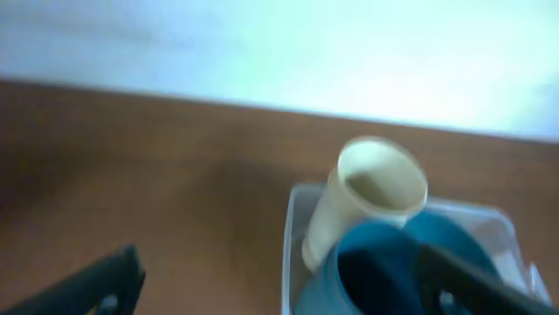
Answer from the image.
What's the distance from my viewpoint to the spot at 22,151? Roughly 45.9 centimeters.
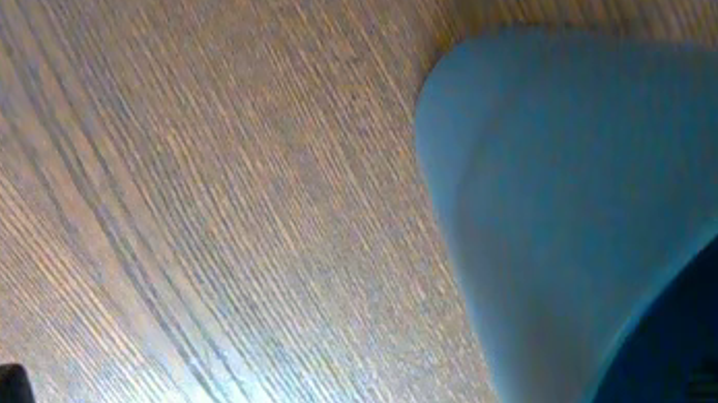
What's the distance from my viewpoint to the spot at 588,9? Roughly 22.5 centimeters.
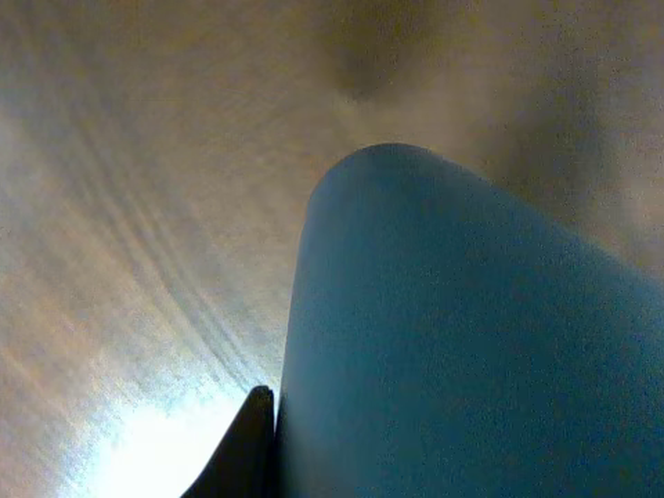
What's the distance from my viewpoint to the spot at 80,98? Roughly 21.9 centimeters.
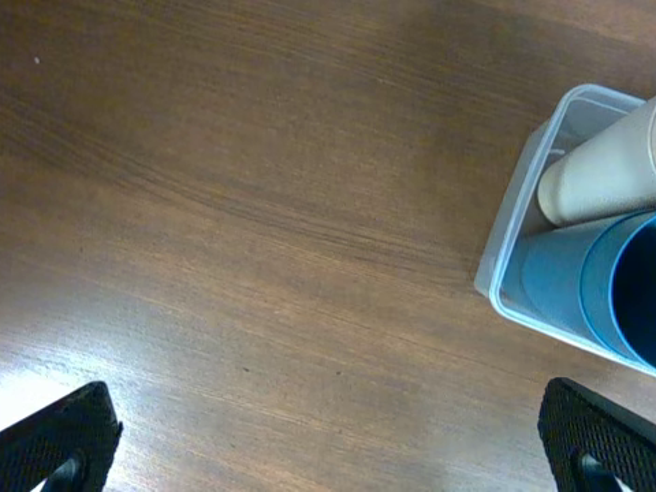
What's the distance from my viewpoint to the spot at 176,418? Roughly 44.7 centimeters.
